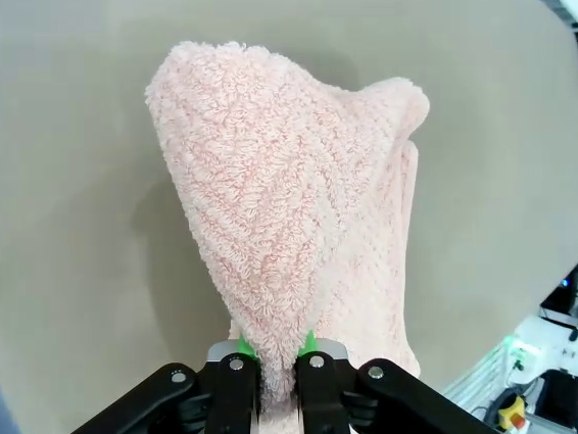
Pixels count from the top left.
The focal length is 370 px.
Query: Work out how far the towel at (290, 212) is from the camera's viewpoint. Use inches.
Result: 4.7 inches
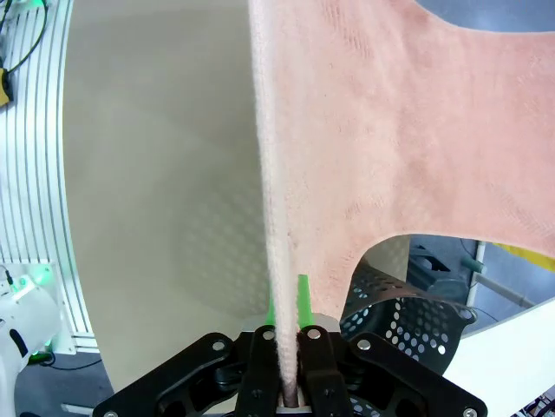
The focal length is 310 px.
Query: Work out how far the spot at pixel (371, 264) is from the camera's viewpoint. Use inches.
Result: 21.7 inches
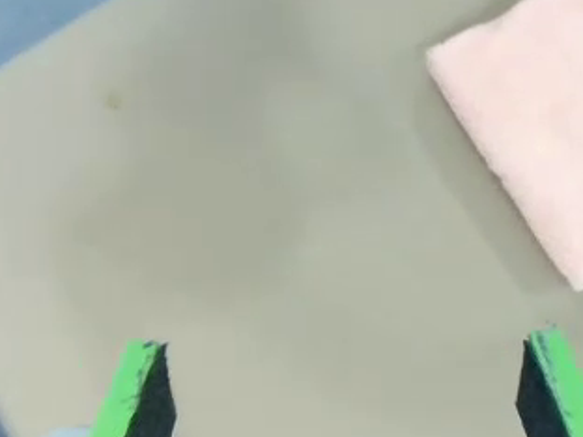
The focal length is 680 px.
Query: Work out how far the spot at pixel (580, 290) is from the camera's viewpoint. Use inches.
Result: 24.0 inches
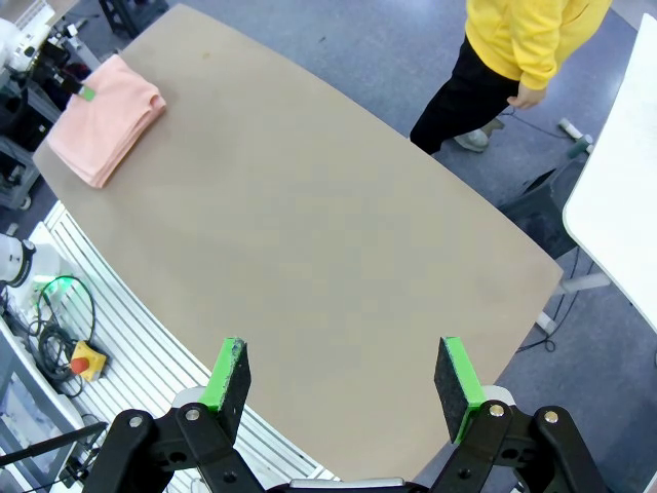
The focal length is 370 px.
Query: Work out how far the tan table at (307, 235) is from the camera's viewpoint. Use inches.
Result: 27.4 inches
